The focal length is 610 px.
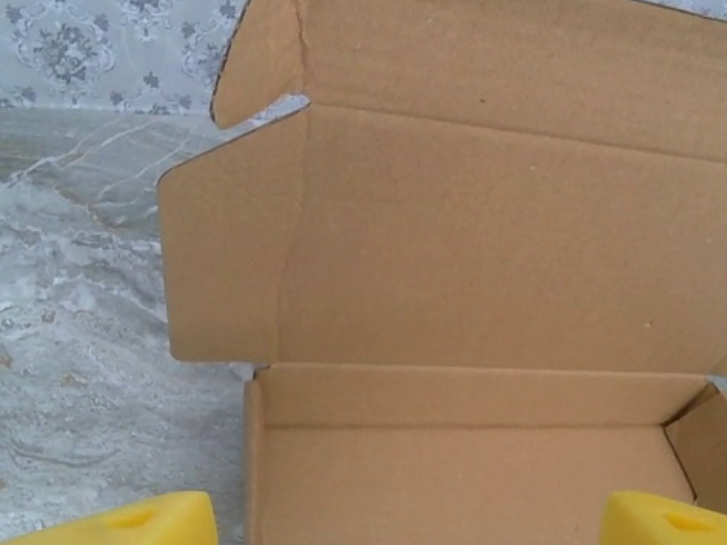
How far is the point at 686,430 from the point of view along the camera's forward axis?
373mm

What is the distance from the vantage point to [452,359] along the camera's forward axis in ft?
1.05

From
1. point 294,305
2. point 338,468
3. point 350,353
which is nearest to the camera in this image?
point 294,305

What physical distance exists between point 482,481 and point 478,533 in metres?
0.03

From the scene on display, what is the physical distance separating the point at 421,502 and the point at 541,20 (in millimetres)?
253

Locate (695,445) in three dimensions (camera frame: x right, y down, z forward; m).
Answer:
(0.210, 0.110, 0.365)

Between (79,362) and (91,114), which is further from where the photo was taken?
(91,114)

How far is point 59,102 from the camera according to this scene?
0.50 m

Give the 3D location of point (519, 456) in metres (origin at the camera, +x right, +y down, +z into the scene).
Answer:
(0.095, 0.112, 0.357)

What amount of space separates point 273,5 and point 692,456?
36.2 cm

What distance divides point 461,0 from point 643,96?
0.07 m

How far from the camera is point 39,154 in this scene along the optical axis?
1.459 feet

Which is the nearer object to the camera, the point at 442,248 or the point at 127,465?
the point at 442,248

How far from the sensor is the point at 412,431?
35.4 centimetres

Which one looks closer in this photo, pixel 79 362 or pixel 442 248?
pixel 442 248

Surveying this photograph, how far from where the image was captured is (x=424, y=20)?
171 mm

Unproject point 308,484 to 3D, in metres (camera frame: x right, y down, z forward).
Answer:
(-0.029, 0.114, 0.322)

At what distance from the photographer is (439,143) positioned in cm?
20.6

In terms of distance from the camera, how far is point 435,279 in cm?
26.4

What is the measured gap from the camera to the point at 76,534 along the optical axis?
75 millimetres

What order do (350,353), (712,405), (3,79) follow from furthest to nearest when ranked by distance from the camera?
(3,79) → (712,405) → (350,353)

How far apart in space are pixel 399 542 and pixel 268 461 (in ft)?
0.27

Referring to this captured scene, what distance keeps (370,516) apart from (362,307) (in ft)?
0.40
